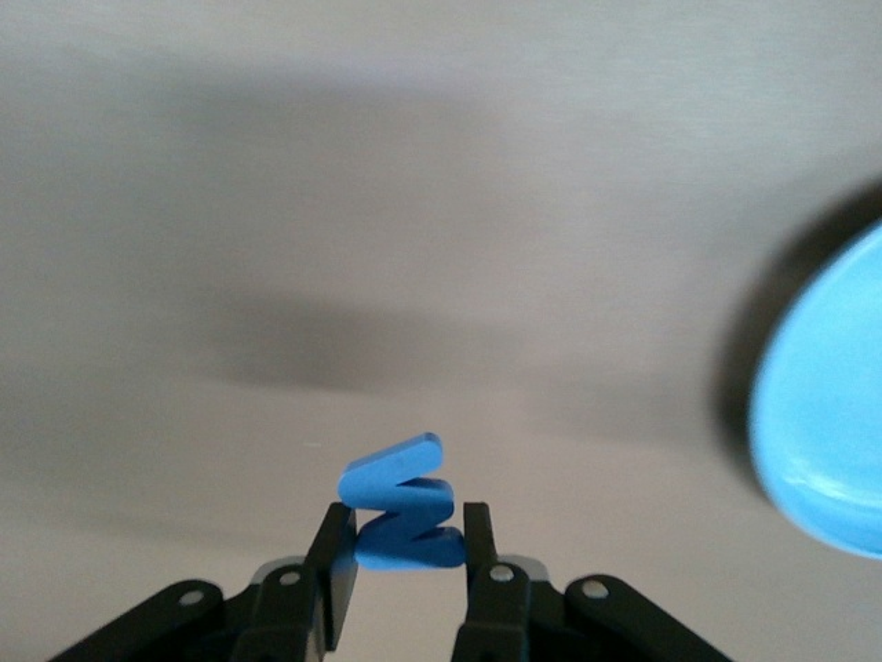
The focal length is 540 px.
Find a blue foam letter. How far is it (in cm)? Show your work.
Pixel: (405, 538)
Endpoints: (385, 450), (413, 568)
Apparent size = sqrt((413 - 385)**2 + (568 - 450)**2) = 121 px
Real size ~ 3.5 cm
Depth = focal length * real size / apparent size = 540 * 3.5 / 121 = 15.6 cm
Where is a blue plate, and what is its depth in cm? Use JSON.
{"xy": [816, 399], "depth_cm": 25.0}
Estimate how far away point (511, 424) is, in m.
0.27
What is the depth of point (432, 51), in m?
0.21
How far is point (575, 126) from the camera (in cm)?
21.5
